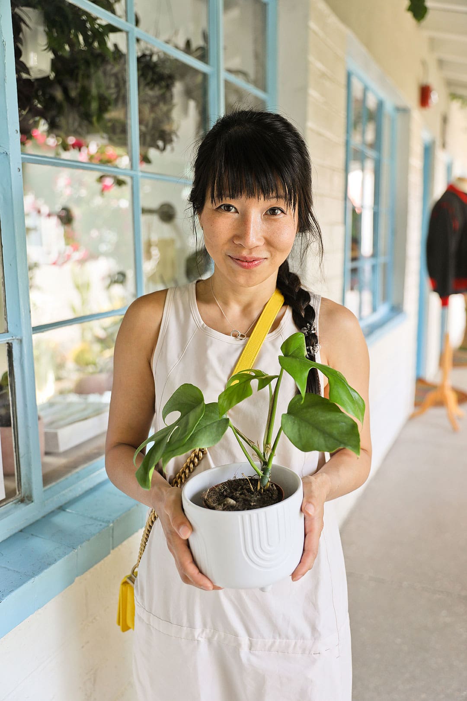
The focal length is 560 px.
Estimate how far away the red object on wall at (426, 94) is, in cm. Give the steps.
Endpoints: (426, 83), (425, 108)
Physical size ≈ 21.0 cm
Apparent size = sqrt((426 - 425)^2 + (108 - 83)^2) = 25 px
Depth = focal length * physical size / apparent size = 560 * 21.0 / 25 = 470.4 cm
